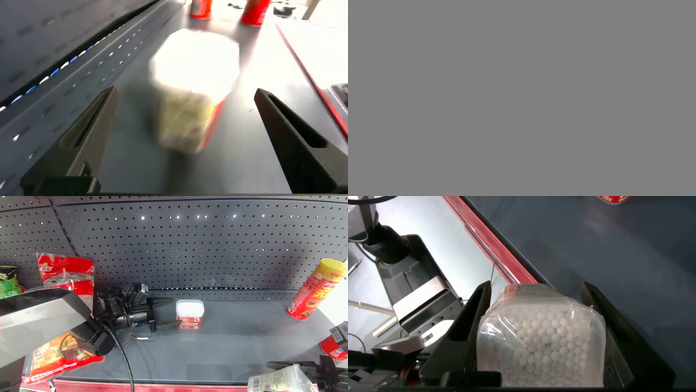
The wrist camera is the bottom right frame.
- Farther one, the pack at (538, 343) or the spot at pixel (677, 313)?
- the spot at pixel (677, 313)
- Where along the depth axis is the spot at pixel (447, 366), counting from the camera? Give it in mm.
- approximately 68 mm
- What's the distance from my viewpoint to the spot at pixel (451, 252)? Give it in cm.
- approximately 160.0 cm
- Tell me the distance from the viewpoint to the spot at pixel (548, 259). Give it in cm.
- approximately 26.8 cm
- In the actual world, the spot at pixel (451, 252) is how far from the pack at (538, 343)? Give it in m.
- approximately 1.693 m
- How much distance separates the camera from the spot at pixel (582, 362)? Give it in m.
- approximately 0.083 m
